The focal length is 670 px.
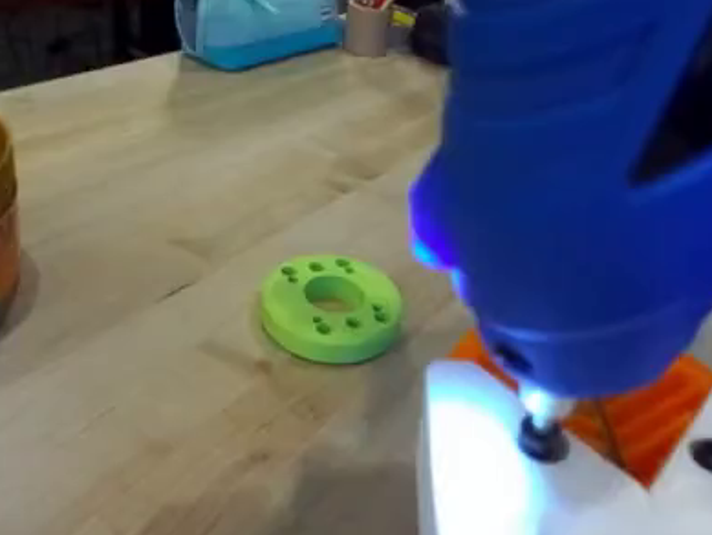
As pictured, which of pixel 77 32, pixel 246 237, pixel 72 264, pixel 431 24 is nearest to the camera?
pixel 72 264

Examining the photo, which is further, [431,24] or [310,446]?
[431,24]

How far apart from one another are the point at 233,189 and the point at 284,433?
0.818 ft

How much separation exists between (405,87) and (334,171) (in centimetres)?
24.5

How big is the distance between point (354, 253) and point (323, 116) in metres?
0.240

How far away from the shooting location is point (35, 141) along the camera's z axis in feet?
1.835

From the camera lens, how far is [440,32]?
2.838 ft

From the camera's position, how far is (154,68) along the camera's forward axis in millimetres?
719

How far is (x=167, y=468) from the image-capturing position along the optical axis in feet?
1.068

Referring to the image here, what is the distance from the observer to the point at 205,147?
59.2cm

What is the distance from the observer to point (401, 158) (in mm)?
631

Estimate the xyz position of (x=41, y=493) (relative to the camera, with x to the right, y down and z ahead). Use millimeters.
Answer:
(-140, 101, 306)

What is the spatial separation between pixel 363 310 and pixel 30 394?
0.606 feet

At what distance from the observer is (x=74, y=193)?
19.96 inches

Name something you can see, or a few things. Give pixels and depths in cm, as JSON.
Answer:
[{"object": "blue pouch", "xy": [257, 15], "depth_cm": 73.9}, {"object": "pen cup", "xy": [368, 22], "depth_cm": 83.5}]

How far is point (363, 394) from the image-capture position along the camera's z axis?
379 millimetres

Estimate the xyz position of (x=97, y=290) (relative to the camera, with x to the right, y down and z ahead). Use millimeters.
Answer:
(-159, 14, 423)

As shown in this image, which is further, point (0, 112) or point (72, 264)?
point (0, 112)
